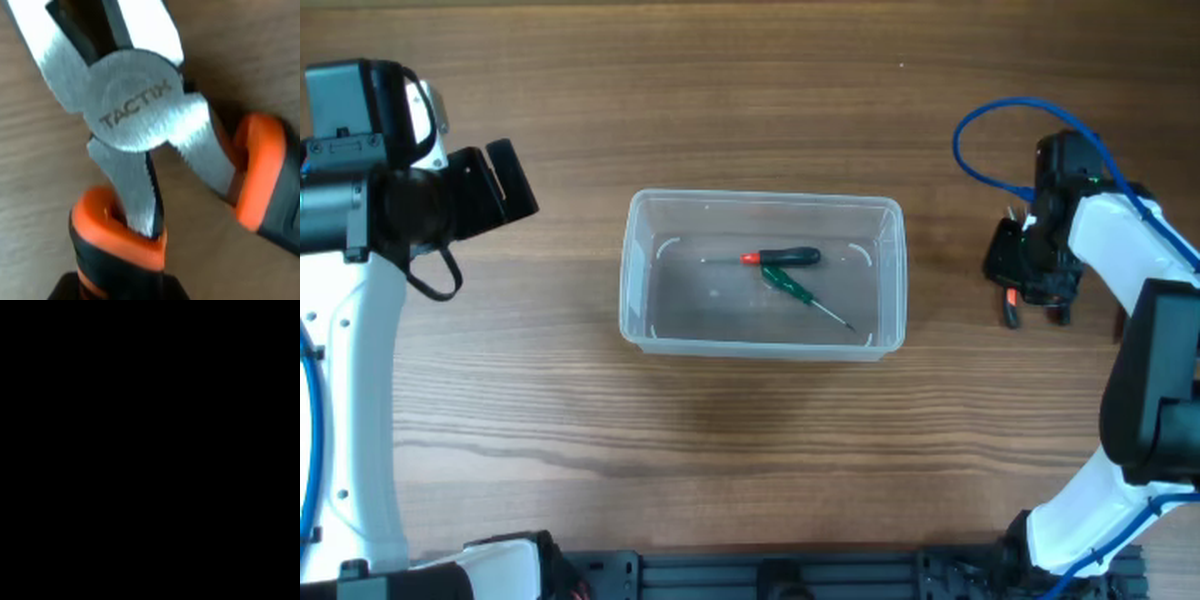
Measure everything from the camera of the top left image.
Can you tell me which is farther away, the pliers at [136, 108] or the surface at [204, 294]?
The surface at [204, 294] sits farther back.
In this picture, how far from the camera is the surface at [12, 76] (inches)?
Close to 3.2 inches.
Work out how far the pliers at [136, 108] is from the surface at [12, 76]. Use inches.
It's about 1.1 inches.
